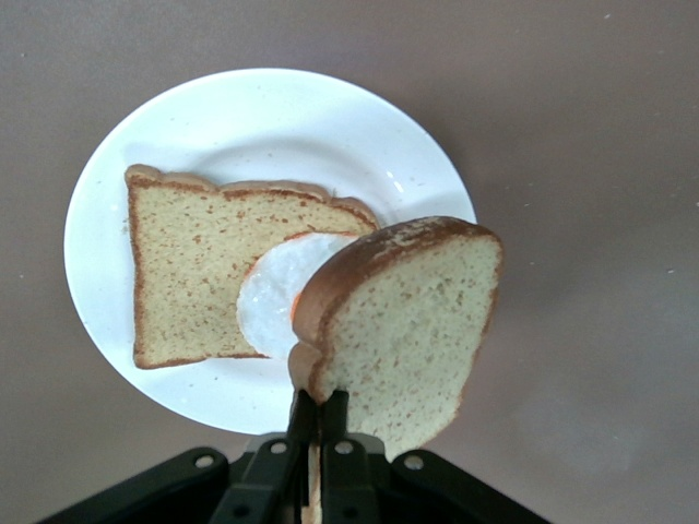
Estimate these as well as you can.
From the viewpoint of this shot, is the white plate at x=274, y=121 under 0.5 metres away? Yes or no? yes
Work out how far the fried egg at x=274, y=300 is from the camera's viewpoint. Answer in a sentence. The scene depth at the fried egg at x=274, y=300 is 0.237 metres.
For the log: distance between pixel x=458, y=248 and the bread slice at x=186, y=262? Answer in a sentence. The actual distance between pixel x=458, y=248 and the bread slice at x=186, y=262 is close to 0.139 metres.
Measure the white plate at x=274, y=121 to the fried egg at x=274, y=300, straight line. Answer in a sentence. The direct distance between the white plate at x=274, y=121 and the fried egg at x=274, y=300 works out to 0.096 metres.
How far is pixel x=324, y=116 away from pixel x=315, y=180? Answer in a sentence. Pixel x=315, y=180 lies at a distance from pixel x=324, y=116 of about 0.043 metres.
